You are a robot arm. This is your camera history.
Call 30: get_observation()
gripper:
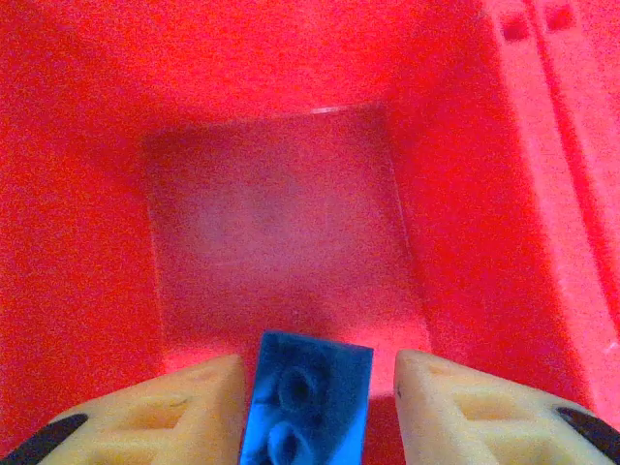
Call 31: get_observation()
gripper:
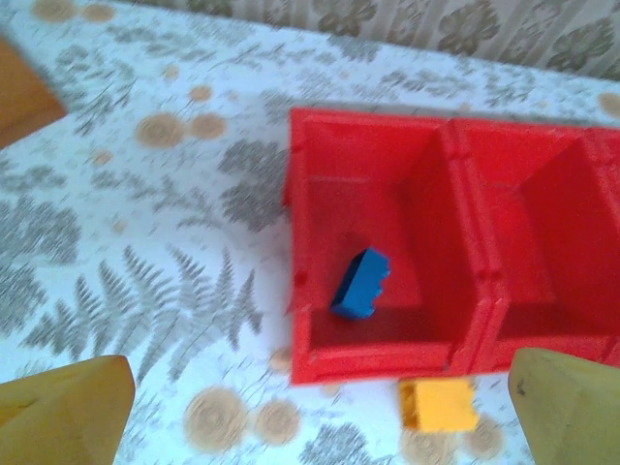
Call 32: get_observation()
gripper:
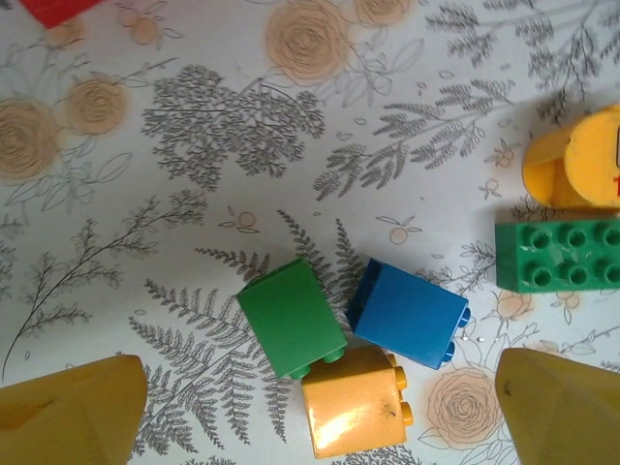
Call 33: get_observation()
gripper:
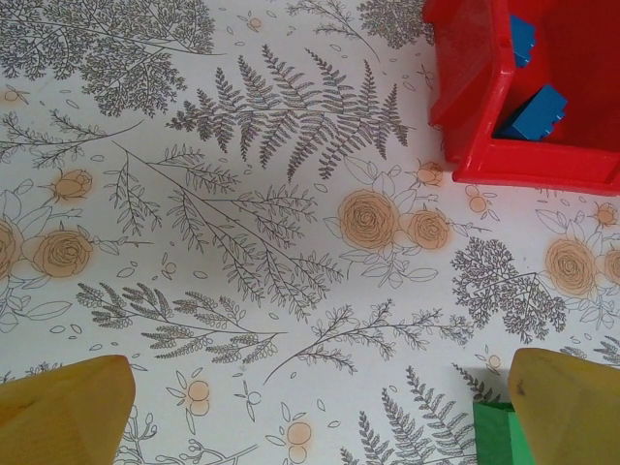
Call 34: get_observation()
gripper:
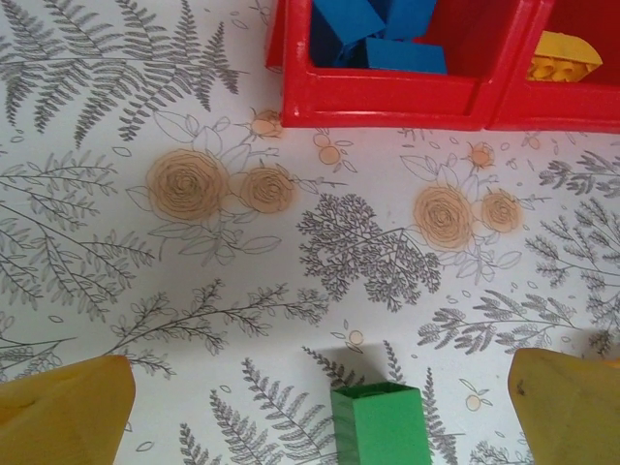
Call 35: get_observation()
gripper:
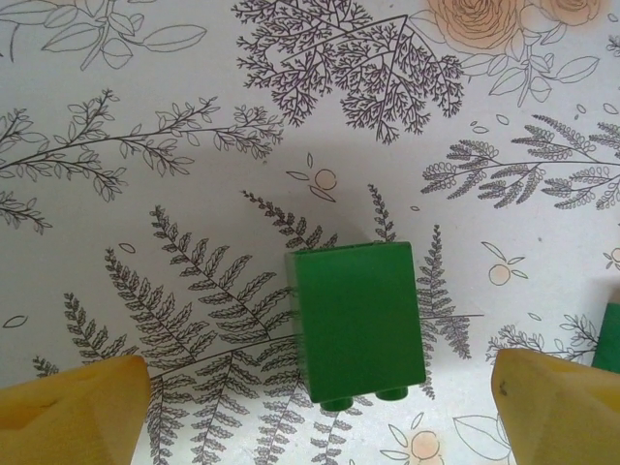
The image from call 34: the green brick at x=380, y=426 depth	0.15 m.
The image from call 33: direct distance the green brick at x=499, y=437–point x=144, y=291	0.21 m.
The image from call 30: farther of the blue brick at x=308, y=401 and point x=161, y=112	Point x=161, y=112.
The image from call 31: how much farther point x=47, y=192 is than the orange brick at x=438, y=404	0.05 m.
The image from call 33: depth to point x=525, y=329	0.24 m.
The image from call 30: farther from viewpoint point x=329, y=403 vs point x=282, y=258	Point x=282, y=258.
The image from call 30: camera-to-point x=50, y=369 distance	0.08 m.
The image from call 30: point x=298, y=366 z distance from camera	0.10 m.
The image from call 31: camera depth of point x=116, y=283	0.27 m.
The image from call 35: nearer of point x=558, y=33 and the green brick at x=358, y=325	The green brick at x=358, y=325.
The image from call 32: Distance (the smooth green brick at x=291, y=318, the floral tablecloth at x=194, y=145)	0.09 m.
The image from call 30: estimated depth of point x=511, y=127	0.08 m.
